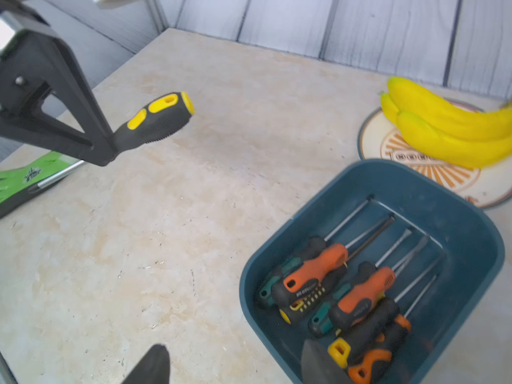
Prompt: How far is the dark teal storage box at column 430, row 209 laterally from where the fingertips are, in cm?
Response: right by 22.1 centimeters

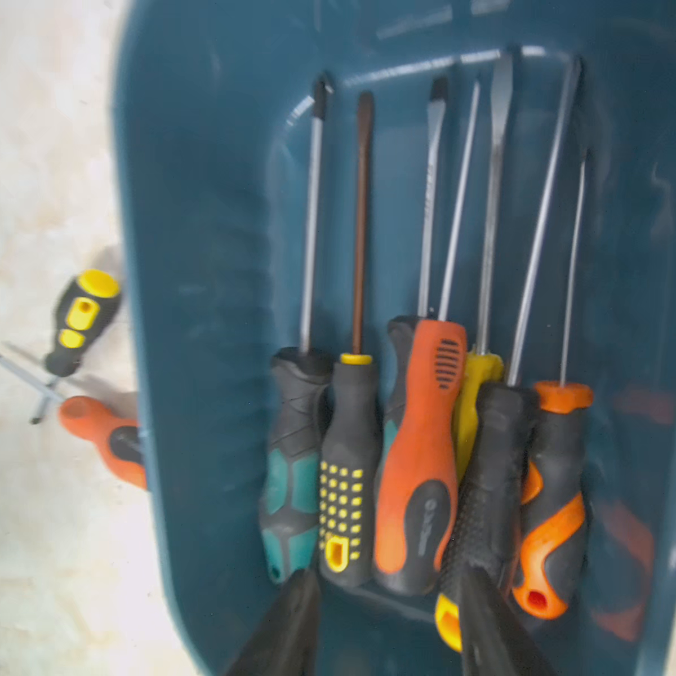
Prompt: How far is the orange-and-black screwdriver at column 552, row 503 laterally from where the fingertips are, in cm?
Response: right by 5.8 centimeters

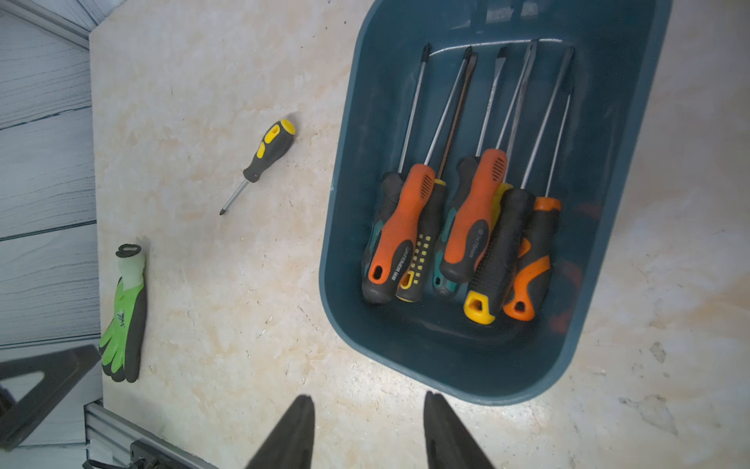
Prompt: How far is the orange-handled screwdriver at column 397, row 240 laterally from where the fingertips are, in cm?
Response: right by 1.8 centimeters

